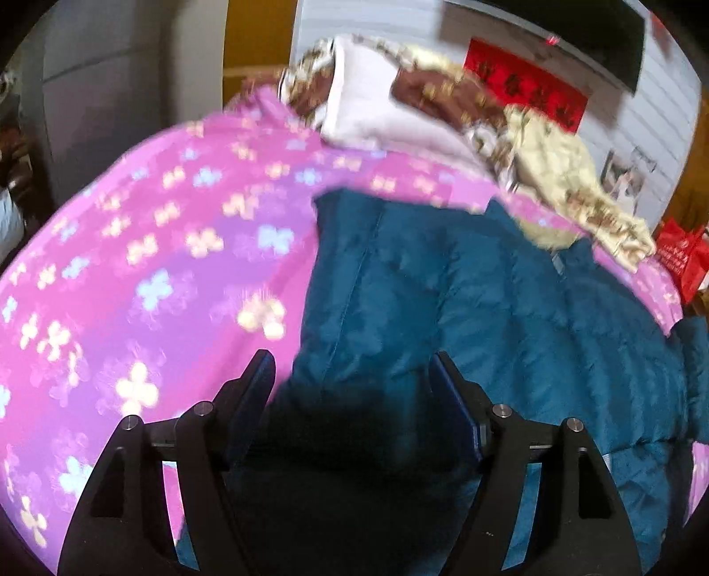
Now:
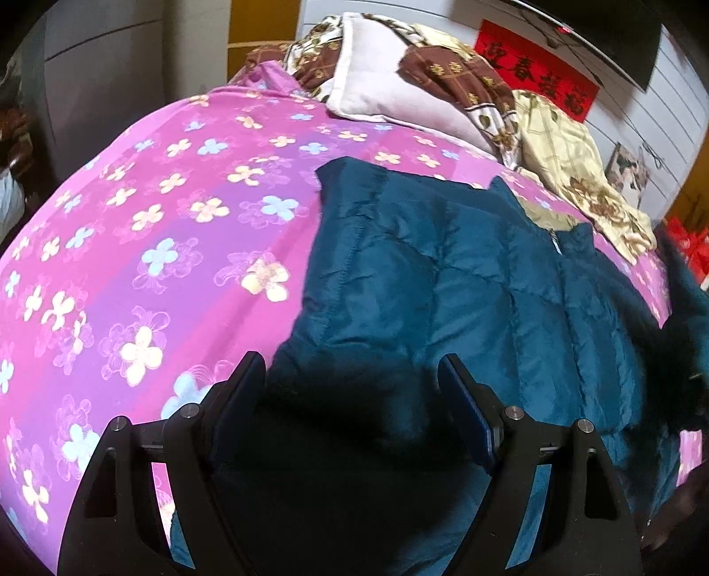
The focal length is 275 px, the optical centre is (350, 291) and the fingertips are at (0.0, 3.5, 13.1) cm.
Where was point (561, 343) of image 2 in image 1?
[570, 366]
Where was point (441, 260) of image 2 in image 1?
[444, 291]
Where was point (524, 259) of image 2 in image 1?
[528, 283]
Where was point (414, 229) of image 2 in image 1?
[416, 261]
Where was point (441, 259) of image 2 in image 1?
[444, 290]
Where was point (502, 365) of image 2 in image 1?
[512, 395]
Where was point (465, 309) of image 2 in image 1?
[471, 340]
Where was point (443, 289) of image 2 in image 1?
[448, 321]
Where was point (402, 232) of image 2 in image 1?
[404, 264]
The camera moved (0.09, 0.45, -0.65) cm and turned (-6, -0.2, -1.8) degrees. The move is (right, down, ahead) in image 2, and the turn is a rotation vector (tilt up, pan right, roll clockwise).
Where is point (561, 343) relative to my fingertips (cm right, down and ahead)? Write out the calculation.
In image 1: (570, 366)
Lens distortion: too large to triangulate
Depth ≈ 14.3 cm
Right of the camera ≈ 14.3 cm
Down from the camera ≈ 3.5 cm
Offset = (right, down, depth) − fingertips = (14.3, 3.5, 14.3) − (0.0, 3.5, 13.1) = (14.3, 0.0, 1.2) cm
Between the fingers? no
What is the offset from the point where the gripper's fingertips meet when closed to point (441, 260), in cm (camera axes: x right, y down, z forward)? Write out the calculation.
In image 1: (444, 291)
Lens distortion: small
Without the rotation = (444, 291) rotated by (6, 0.2, 1.8) degrees = (446, 265)
Parallax in x = 446 − 441 = 5 px, too small to triangulate
Depth ≈ 17.5 cm
Right of the camera ≈ 6.0 cm
Down from the camera ≈ -2.1 cm
Offset = (right, down, depth) − fingertips = (6.0, -2.1, 17.5) − (0.0, 3.5, 13.1) = (6.0, -5.6, 4.4) cm
Between the fingers? no
